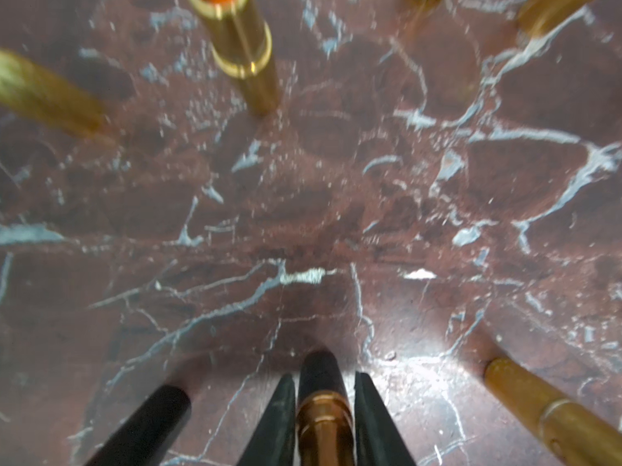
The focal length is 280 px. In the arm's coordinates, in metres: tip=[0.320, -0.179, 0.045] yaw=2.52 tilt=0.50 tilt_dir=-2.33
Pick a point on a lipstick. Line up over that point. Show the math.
Lipstick: at (325, 414)
Where the gripper would land: (324, 384)
Offset right in the picture ≈ 0.000 m
Offset up in the picture ≈ -0.005 m
Picture right, in the arm's axes = (cos(yaw), sin(yaw)) = (cos(2.52), sin(2.52)) = (-0.813, 0.582)
Picture up, in the arm's axes = (-sin(yaw), cos(yaw)) = (-0.582, -0.813)
Move = offset right × picture right + offset up × picture up = 0.000 × (-0.813, 0.582) + (-0.005) × (-0.582, -0.813) = (0.003, 0.004) m
New position = tip + move = (0.320, -0.179) + (0.003, 0.004) = (0.323, -0.175) m
Length of the move = √(0.003² + 0.004²) = 0.005 m
Lined up before moving (within 0.02 m)? 0.005 < 0.02, so yes
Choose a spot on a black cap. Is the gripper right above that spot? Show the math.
Black cap: at (144, 427)
Where the gripper would land: (324, 384)
Offset right in the picture ≈ -0.066 m
Offset up in the picture ≈ -0.019 m
Picture right, in the arm's axes = (cos(yaw), sin(yaw)) = (cos(2.52), sin(2.52)) = (-0.813, 0.582)
Picture up, in the arm's axes = (-sin(yaw), cos(yaw)) = (-0.582, -0.813)
Move = offset right × picture right + offset up × picture up = -0.066 × (-0.813, 0.582) + (-0.019) × (-0.582, -0.813) = (0.065, -0.023) m
New position = tip + move = (0.320, -0.179) + (0.065, -0.023) = (0.385, -0.202) m
Length of the move = √(0.065² + (-0.023)²) = 0.069 m
Lined up (within 0.02 m)? 0.069 ≥ 0.02, so no
